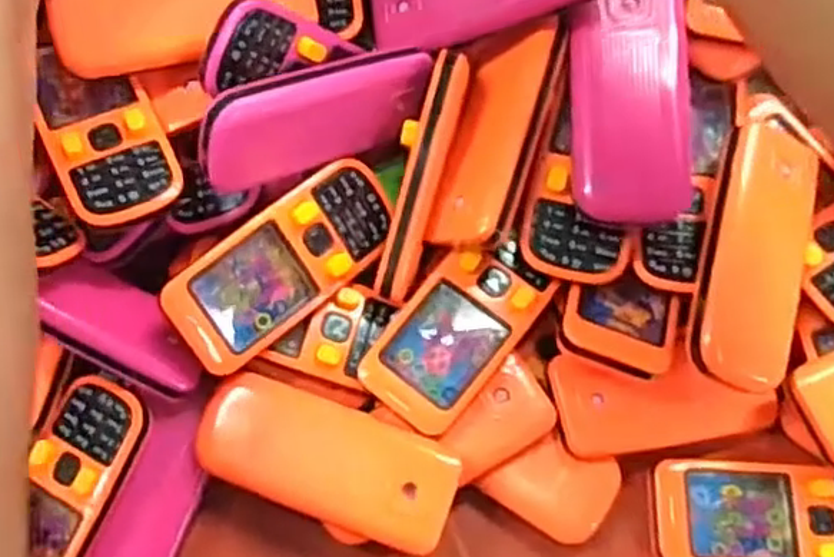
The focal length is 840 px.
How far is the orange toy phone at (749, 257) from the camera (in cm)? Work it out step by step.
Edges: (780, 123), (733, 386)
Actual span parallel to the image plane: about 10.5 cm
Apparent span = sqrt((780 - 733)^2 + (386 - 123)^2) = 267 px
Distance = focal length * actual span / apparent span = 840 * 10.5 / 267 = 33.0 cm
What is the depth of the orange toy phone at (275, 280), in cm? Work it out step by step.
Edges: (183, 339), (384, 188)
Actual span parallel to the image plane: about 10.4 cm
Apparent span = sqrt((384 - 183)^2 + (339 - 188)^2) = 251 px
Distance = focal length * actual span / apparent span = 840 * 10.4 / 251 = 34.8 cm
